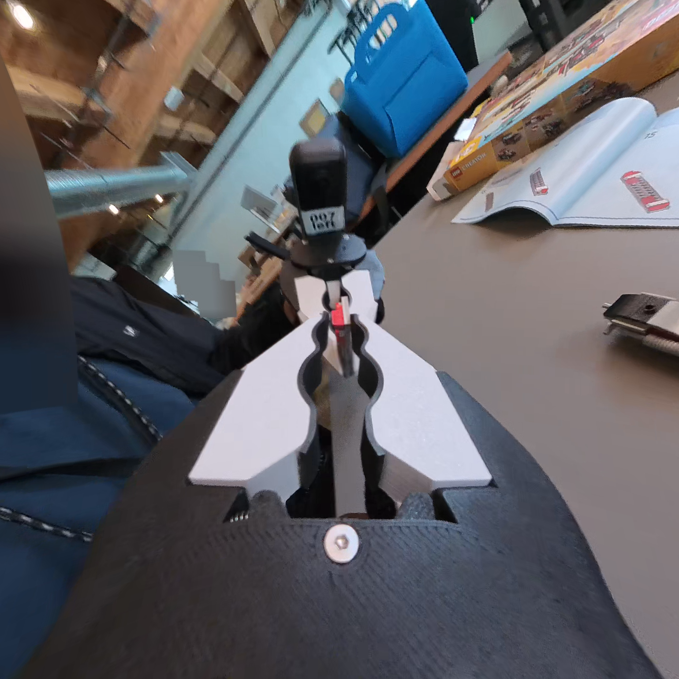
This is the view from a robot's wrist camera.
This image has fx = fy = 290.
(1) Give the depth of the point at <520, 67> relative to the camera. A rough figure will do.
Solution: Its depth is about 266 centimeters.
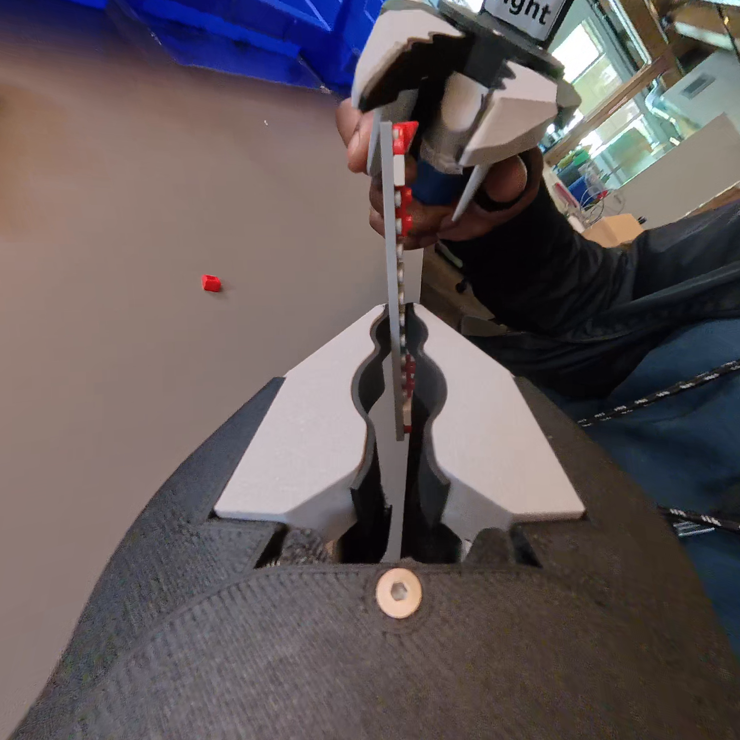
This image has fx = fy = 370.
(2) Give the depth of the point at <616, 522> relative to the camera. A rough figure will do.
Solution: Its depth is about 6 centimeters.
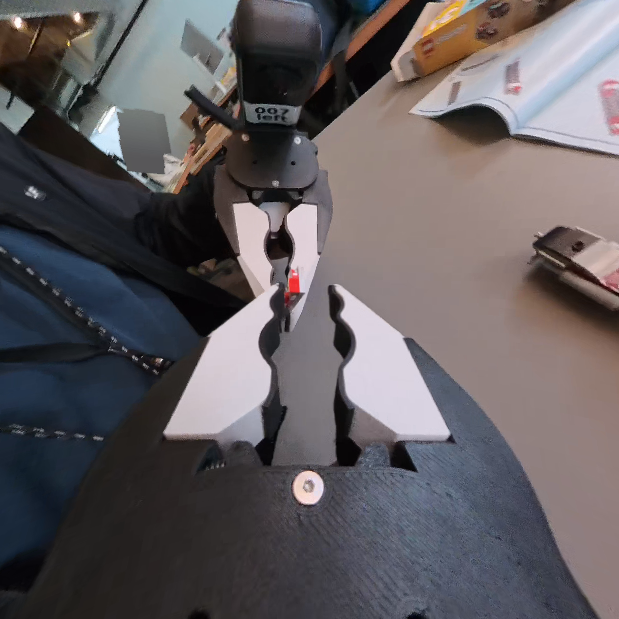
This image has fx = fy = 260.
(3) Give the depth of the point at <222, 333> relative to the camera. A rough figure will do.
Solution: Its depth is about 9 centimeters.
